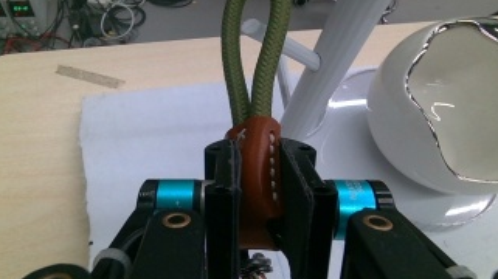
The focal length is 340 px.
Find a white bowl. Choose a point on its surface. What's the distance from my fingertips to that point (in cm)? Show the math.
Where the fingertips would meet: pixel (255, 170), depth ~ 11.2 cm
White bowl: pixel (461, 99), depth ~ 29.2 cm
Forward = object depth - fingertip depth = 29.2 - 11.2 = 18.0 cm
Right of the fingertips ~ 19.8 cm
Down from the fingertips ~ -5.1 cm
Total distance = sqrt(forward**2 + right**2 + down**2) = sqrt(18.0**2 + 19.8**2 + (-5.1)**2) = 27.2 cm
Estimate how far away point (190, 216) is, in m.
0.071
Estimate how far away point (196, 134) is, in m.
0.294
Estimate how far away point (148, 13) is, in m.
1.310
